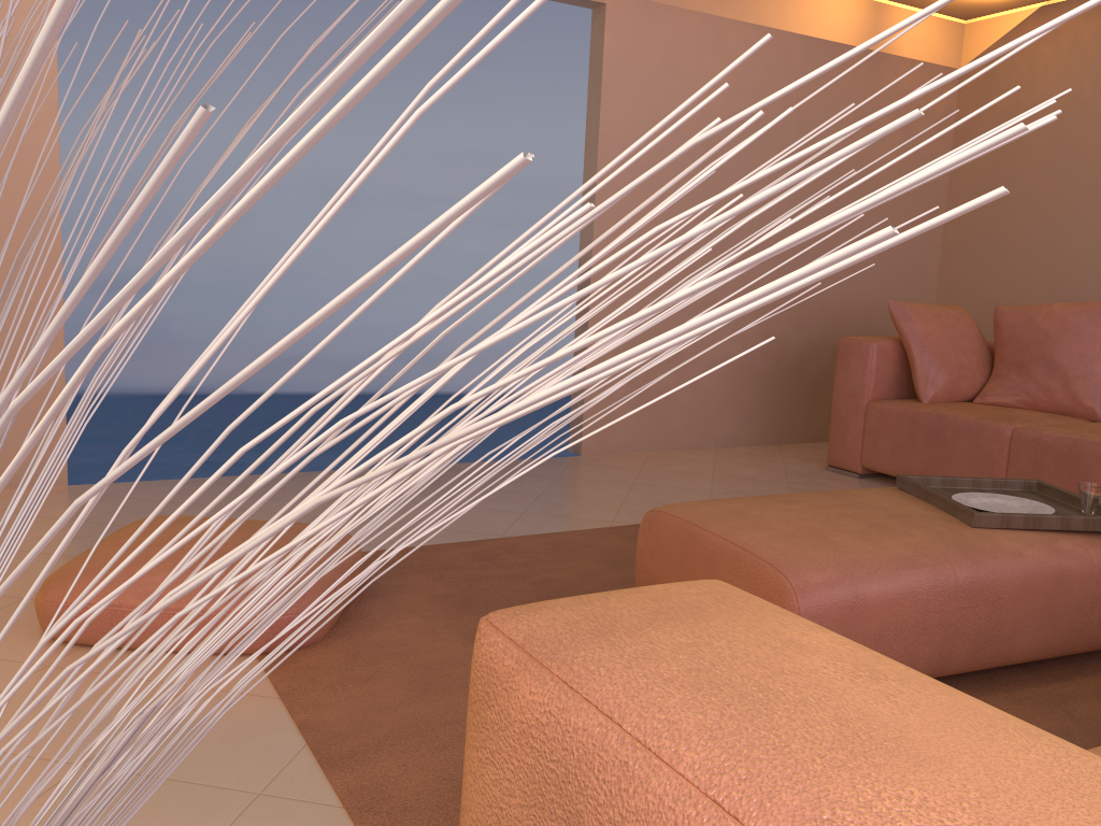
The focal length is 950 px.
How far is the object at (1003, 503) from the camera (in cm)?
243.5
